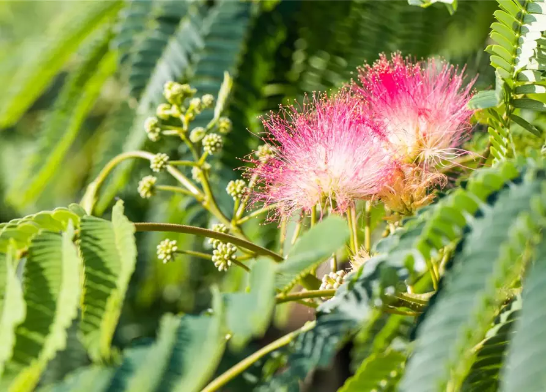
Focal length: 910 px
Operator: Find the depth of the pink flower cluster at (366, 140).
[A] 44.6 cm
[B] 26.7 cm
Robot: [B]
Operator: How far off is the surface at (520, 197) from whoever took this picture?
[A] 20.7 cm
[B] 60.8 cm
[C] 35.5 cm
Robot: [A]
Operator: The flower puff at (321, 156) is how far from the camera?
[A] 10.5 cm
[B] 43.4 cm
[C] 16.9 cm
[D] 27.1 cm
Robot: [D]
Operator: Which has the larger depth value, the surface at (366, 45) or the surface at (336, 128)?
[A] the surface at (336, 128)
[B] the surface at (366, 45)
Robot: [B]
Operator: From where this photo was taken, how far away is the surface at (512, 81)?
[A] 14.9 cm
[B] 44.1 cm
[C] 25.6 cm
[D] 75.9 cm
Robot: [C]
